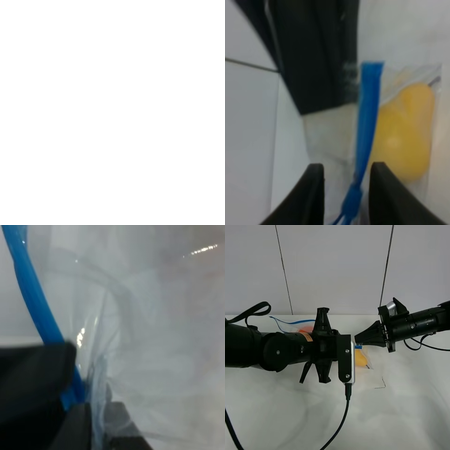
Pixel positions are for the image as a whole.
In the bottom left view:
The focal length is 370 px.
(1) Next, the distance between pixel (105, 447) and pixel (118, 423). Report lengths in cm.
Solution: 0.7 centimetres
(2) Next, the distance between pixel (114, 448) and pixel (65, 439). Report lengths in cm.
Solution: 1.2 centimetres
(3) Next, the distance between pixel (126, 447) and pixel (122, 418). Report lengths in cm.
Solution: 1.7 centimetres
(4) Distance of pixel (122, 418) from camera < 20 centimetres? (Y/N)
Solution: Y
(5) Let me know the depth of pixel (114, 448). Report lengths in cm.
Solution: 9.0 centimetres
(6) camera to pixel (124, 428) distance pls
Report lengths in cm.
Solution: 9.9 centimetres
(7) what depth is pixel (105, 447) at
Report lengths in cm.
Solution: 10.0 centimetres
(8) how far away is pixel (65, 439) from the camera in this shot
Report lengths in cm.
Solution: 9.1 centimetres
